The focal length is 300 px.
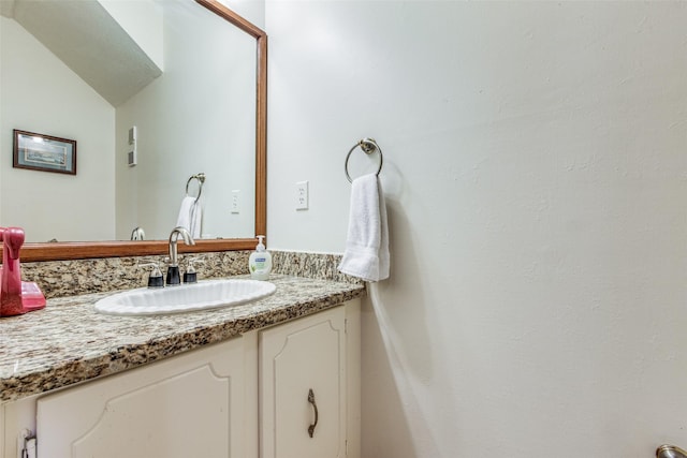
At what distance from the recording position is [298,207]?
122cm

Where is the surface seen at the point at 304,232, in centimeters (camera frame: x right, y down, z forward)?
(-16, 1, 120)

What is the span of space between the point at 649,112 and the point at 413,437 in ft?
3.32

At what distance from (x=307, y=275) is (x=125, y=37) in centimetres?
107

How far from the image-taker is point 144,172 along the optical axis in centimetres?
108

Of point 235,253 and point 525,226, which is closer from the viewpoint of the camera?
point 525,226

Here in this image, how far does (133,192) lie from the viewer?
3.42ft

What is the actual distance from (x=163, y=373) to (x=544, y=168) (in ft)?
3.00

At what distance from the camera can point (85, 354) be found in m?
0.45

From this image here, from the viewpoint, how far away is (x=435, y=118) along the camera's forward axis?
88cm

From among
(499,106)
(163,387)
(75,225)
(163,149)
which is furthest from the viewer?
(163,149)

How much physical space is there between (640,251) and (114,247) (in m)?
1.36

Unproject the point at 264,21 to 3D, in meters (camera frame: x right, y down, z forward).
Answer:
(-0.37, -0.98, 1.41)

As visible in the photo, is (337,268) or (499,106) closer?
(499,106)

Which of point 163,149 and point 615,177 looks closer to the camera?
point 615,177

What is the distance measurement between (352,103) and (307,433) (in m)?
1.05

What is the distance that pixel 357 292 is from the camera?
3.22ft

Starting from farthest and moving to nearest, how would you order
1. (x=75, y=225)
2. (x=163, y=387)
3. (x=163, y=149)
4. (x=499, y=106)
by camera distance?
(x=163, y=149) → (x=75, y=225) → (x=499, y=106) → (x=163, y=387)

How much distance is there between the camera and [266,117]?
138 centimetres

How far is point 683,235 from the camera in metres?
0.57

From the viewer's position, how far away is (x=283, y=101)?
1301mm

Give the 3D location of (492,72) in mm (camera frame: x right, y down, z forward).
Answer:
(389, -410, 778)

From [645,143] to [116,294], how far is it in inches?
51.8
